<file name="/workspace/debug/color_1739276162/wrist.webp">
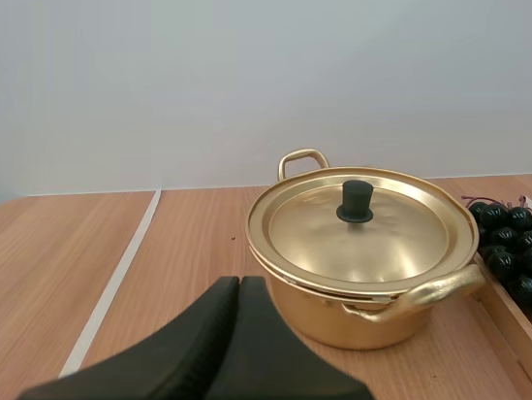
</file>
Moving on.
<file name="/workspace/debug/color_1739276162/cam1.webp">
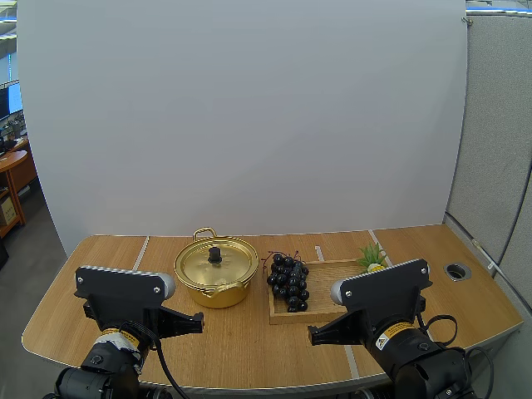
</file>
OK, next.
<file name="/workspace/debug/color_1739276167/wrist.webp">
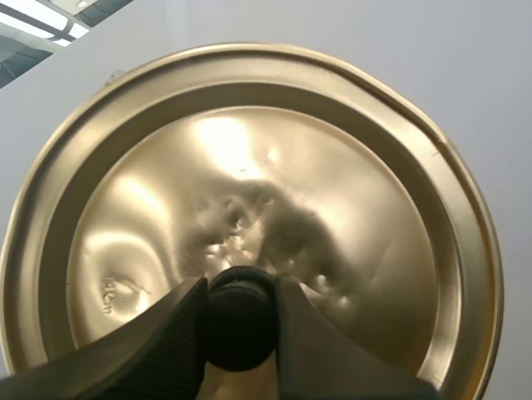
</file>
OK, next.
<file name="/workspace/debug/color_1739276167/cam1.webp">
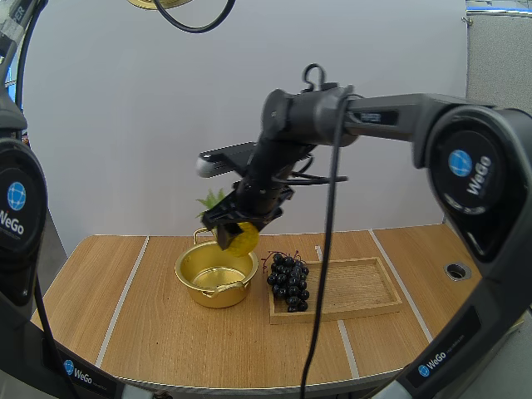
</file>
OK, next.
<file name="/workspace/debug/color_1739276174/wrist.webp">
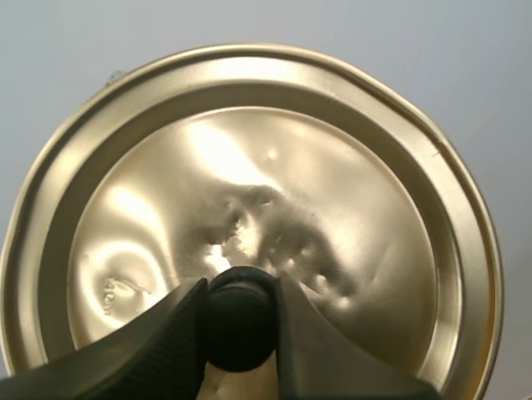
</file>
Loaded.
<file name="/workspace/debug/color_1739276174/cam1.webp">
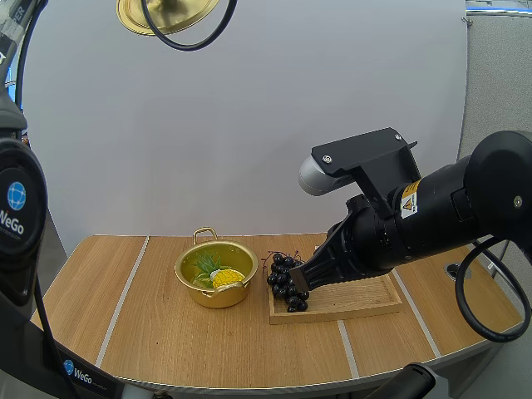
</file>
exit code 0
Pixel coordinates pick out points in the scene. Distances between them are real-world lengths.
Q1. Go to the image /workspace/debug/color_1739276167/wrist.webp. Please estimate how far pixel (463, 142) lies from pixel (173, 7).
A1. I'd say 0.285 meters.

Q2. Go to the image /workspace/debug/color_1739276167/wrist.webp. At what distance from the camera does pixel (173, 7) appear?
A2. About 0.340 meters from the camera.

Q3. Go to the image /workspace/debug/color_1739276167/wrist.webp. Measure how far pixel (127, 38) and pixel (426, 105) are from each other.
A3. Roughly 0.274 meters.

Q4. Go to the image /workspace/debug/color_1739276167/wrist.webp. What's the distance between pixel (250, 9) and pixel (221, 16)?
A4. Straight line: 0.027 meters.

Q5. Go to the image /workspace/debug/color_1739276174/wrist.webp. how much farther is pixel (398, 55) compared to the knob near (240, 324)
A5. Roughly 0.223 meters farther from the camera.

